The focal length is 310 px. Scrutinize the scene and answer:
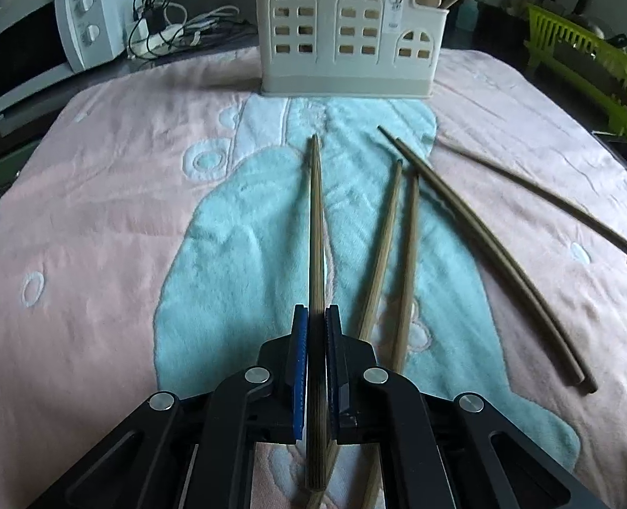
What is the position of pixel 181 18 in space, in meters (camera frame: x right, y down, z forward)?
(-0.352, -0.609, 0.579)

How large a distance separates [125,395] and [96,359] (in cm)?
2.8

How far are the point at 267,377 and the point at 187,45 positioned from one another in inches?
26.58

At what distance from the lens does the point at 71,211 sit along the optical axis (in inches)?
7.44

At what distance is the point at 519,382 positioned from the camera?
126 mm

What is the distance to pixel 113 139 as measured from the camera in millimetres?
249

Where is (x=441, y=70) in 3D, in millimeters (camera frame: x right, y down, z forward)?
(188, -268, 368)

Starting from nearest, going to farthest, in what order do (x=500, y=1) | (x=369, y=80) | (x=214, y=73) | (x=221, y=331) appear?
1. (x=221, y=331)
2. (x=369, y=80)
3. (x=214, y=73)
4. (x=500, y=1)

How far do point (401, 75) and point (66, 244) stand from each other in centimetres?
34.3

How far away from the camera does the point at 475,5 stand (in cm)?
65.9

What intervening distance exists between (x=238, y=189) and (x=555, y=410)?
0.791 feet

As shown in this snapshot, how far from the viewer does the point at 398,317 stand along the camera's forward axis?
150mm

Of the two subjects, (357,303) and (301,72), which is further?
(301,72)

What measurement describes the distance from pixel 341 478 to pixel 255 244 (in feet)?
0.428

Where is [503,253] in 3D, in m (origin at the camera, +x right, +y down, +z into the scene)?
(0.118, 0.001, 0.167)

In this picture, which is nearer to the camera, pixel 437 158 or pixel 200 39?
pixel 437 158

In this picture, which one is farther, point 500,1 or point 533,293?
point 500,1

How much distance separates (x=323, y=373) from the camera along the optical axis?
0.117 m

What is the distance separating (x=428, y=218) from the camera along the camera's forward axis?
0.190 metres

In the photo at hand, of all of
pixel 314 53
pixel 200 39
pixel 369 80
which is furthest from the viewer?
pixel 200 39

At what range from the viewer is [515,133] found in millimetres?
268

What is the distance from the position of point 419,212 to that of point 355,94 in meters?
0.171

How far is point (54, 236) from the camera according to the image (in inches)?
6.85
